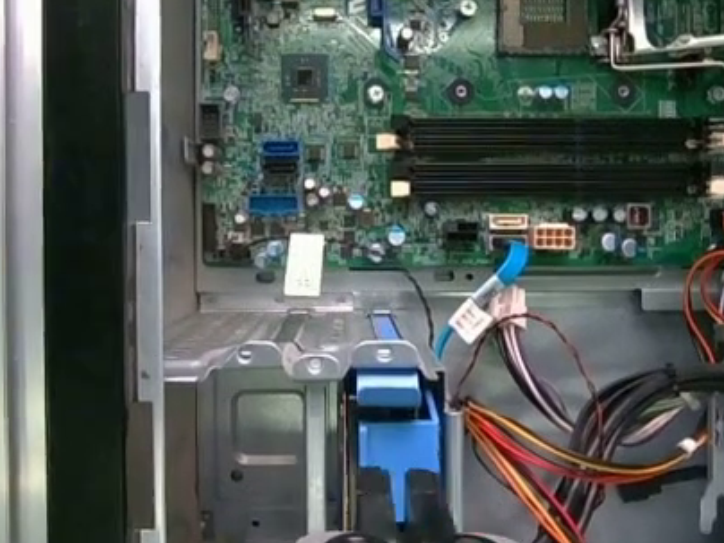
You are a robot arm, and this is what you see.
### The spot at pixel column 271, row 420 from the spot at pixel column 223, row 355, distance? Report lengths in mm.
161 millimetres.

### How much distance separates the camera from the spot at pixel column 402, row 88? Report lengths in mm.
319 millimetres.

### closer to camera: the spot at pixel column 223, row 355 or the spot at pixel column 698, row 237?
The spot at pixel column 223, row 355.

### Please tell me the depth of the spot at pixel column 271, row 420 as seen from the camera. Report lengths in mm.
344 millimetres.

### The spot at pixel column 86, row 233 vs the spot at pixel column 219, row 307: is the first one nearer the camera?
Yes.

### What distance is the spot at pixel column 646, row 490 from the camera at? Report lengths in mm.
346 millimetres.

